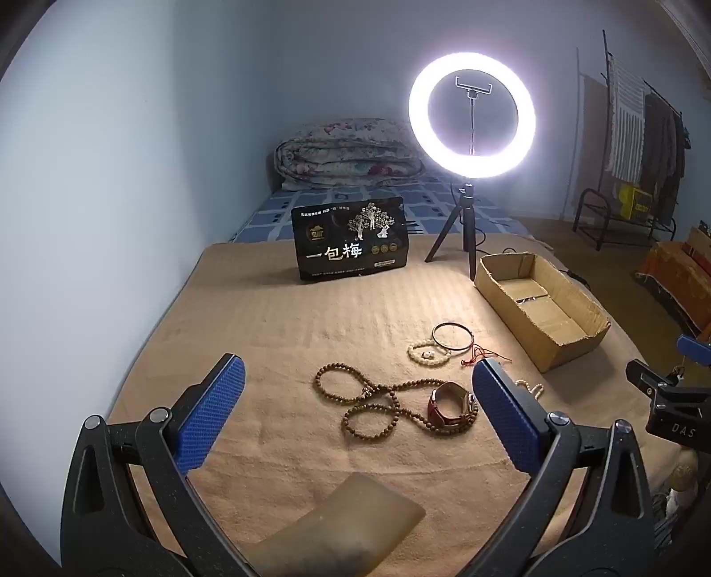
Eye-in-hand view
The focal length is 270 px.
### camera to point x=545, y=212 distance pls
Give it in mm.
It's roughly 1830 mm from the lens.

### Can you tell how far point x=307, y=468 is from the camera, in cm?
Roughly 25.0 cm.

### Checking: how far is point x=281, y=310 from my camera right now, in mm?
Close to 485 mm.

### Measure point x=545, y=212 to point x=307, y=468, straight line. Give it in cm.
That's roughly 239.5 cm.

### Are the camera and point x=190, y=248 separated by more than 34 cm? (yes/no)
Yes.

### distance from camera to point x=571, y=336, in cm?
37.1 cm, roughly.

